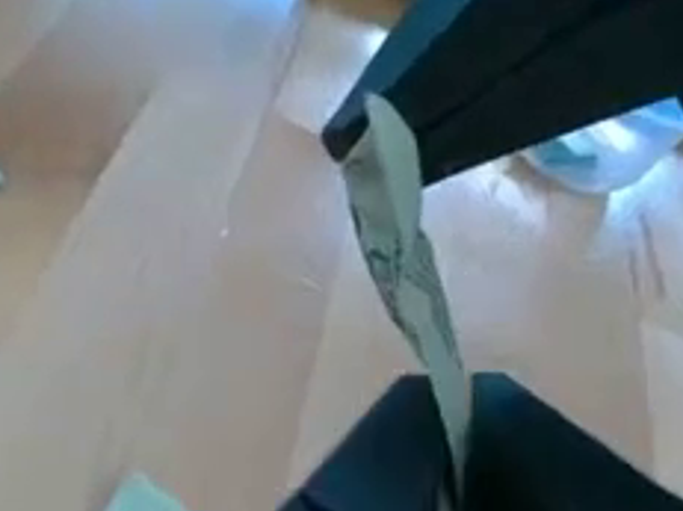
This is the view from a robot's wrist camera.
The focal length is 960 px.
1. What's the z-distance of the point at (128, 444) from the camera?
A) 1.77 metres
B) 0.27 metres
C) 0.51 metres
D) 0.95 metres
B
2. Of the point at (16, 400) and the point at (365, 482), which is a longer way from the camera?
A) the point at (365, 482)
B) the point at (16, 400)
B
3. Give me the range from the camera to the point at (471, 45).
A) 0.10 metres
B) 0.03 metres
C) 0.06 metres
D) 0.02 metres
A
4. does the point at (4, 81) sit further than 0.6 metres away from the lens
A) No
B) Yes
A
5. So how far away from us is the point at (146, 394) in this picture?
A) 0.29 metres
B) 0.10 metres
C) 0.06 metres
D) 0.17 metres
A
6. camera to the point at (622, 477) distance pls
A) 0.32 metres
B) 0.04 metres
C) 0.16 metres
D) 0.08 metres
D
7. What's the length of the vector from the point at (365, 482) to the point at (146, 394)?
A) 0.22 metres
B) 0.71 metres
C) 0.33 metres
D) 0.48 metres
A
